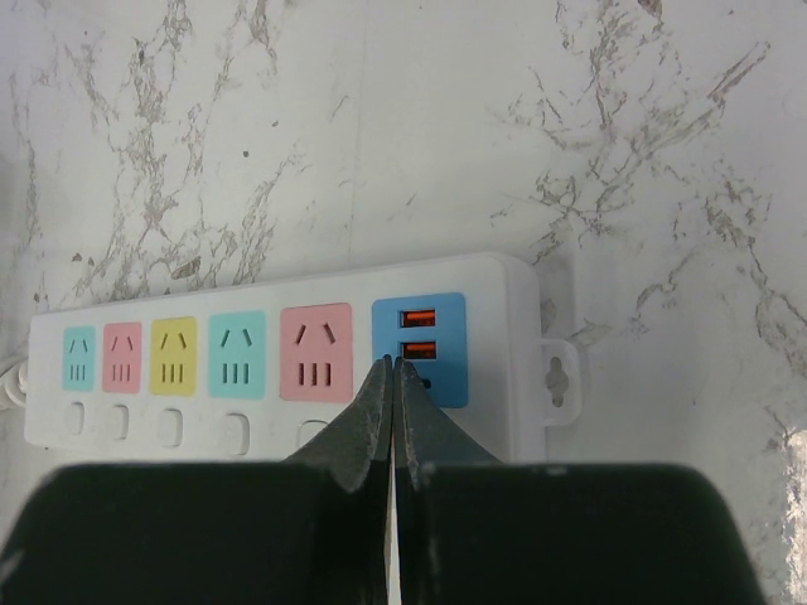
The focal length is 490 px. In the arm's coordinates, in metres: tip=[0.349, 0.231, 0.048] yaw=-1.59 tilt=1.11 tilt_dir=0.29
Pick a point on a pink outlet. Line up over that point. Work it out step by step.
Pink outlet: pixel (315, 333)
Spot straight below the gripper: (448, 373)
Gap right in the picture ≈ -0.035 m
Gap up in the picture ≈ 0.014 m
Picture right, in the arm's axes = (cos(yaw), sin(yaw)) = (cos(-1.59), sin(-1.59)) = (-0.019, -1.000)
Picture up, in the arm's axes = (-sin(yaw), cos(yaw)) = (1.000, -0.019)
Move = gap right × picture right + gap up × picture up = -0.035 × (-0.019, -1.000) + 0.014 × (1.000, -0.019) = (0.015, 0.035) m
Goal = tip + move = (0.349, 0.231) + (0.015, 0.035) = (0.364, 0.266) m
Distance to move = √(0.015² + 0.035²) = 0.038 m
Already lined up (within 0.02 m)? 0.038 ≥ 0.02, so no
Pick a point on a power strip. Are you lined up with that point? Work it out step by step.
Power strip: pixel (225, 372)
Spot straight below the gripper: (448, 373)
Gap right in the picture ≈ -0.084 m
Gap up in the picture ≈ 0.001 m
Picture right, in the arm's axes = (cos(yaw), sin(yaw)) = (cos(-1.59), sin(-1.59)) = (-0.019, -1.000)
Picture up, in the arm's axes = (-sin(yaw), cos(yaw)) = (1.000, -0.019)
Move = gap right × picture right + gap up × picture up = -0.084 × (-0.019, -1.000) + 0.001 × (1.000, -0.019) = (0.003, 0.084) m
Goal = tip + move = (0.349, 0.231) + (0.003, 0.084) = (0.352, 0.315) m
Distance to move = √(0.003² + 0.084²) = 0.084 m
Lined up (within 0.02 m)? 0.084 ≥ 0.02, so no
